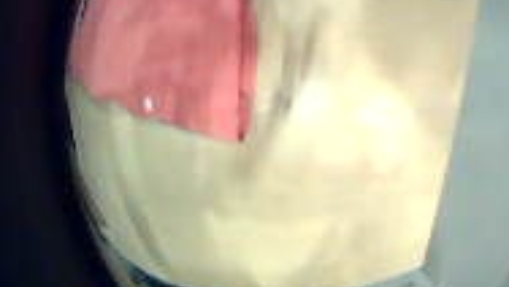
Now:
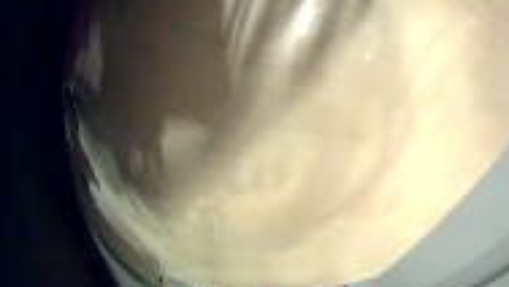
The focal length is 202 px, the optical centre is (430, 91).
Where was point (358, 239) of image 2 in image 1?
[387, 204]
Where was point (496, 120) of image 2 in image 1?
[430, 118]
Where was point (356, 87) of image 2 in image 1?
[364, 117]
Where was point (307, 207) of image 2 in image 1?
[357, 173]
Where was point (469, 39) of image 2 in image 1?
[394, 91]
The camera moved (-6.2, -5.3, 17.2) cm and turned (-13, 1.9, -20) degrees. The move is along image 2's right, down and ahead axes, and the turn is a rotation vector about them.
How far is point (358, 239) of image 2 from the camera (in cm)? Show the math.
Same point in image 1: (387, 204)
Lens distortion: too large to triangulate
Depth by eye ≈ 14.5 cm
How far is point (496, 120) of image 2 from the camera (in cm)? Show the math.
Same point in image 1: (430, 118)
Lens distortion: small
Without the rotation = (430, 118) rotated by (13, -1.9, 20) degrees = (422, 70)
Parallax in x = 422 − 496 = -74 px
Pixels from centre = 422 − 430 = -8 px
Depth = (focal length × move right − pixels from centre × move ahead) / parallax = (202 × (-6.2) − (-8) × 17.2) / (-74) = (-1252.4 − (-137.6)) / (-74) = -1114.8 / (-74) = 15.1 cm
